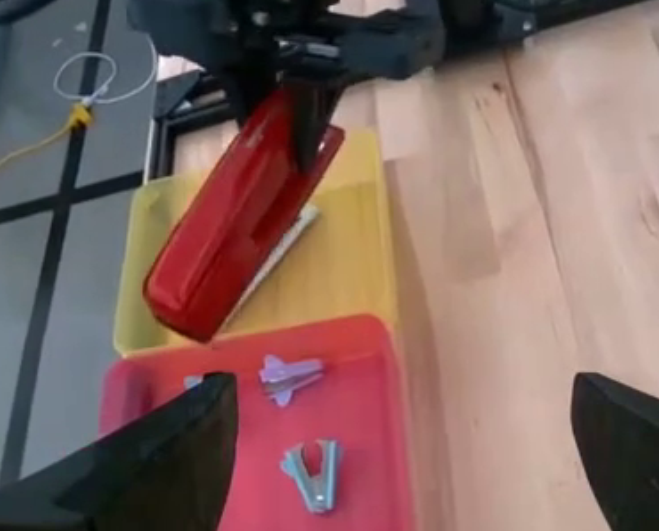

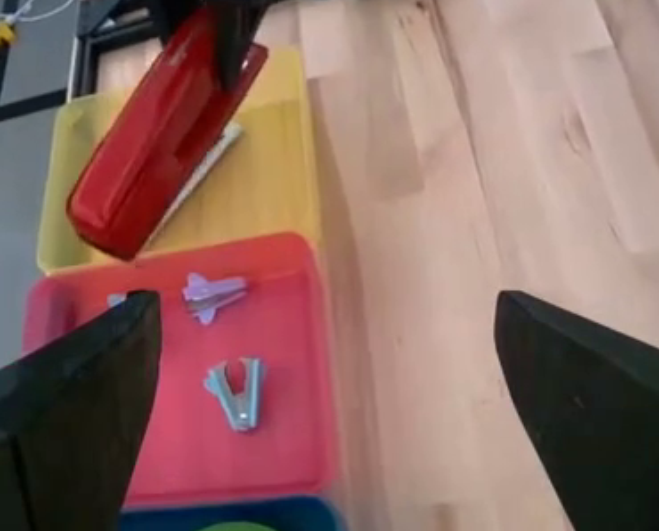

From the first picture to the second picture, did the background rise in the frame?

yes

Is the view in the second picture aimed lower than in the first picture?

yes

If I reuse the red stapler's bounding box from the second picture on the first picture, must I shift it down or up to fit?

down

